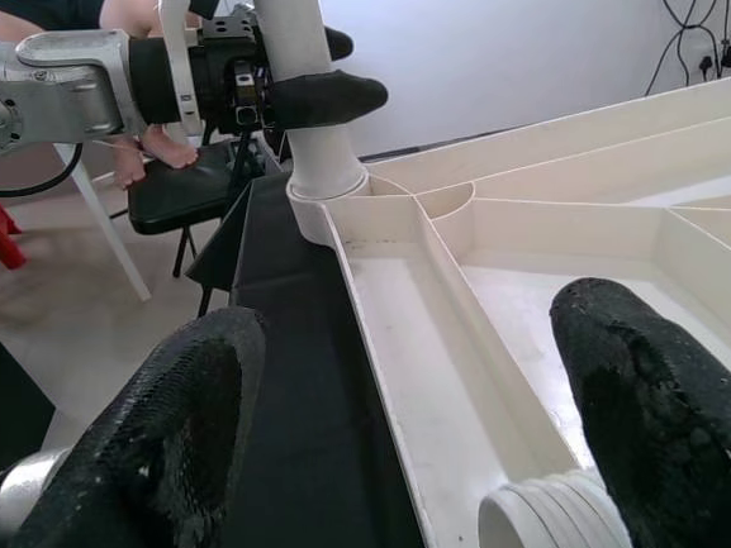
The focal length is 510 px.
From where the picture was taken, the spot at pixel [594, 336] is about 8.2 centimeters away.
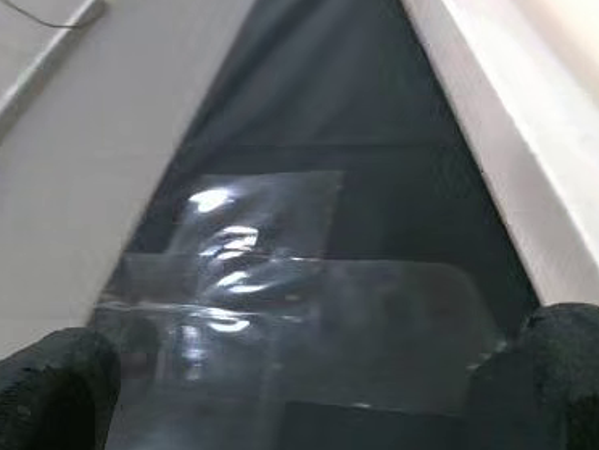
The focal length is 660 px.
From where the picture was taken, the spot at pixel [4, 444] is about 6.5 centimeters away.
